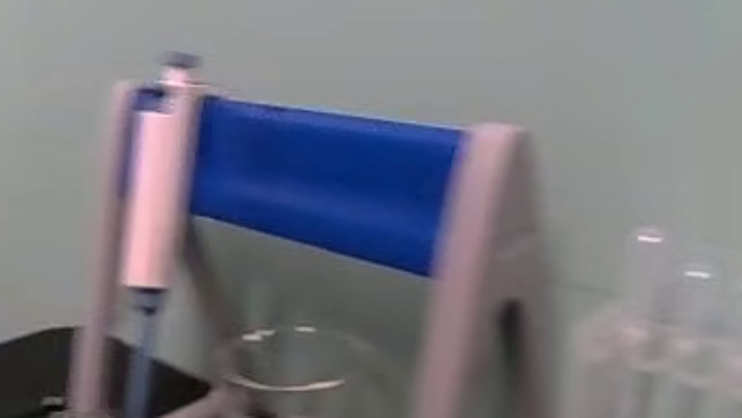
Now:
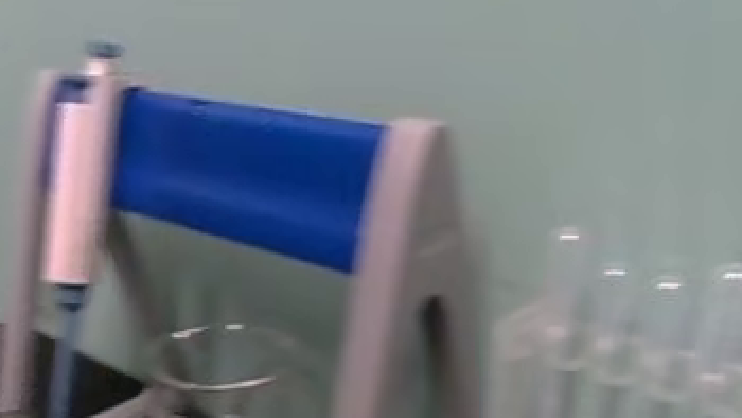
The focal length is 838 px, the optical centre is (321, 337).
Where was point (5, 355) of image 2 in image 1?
[83, 357]
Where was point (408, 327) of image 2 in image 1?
[486, 330]
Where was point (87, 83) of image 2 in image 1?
[166, 93]
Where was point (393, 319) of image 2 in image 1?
[473, 322]
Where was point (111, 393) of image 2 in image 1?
[183, 394]
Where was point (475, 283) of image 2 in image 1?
[549, 285]
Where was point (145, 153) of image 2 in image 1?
[222, 160]
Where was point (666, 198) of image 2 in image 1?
out of view
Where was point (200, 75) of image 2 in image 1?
[271, 82]
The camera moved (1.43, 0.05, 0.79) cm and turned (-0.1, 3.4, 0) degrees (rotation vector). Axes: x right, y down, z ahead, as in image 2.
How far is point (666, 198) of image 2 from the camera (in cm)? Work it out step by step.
Match in image 1: out of view, so can't triangulate
Depth ~ 38.4 cm
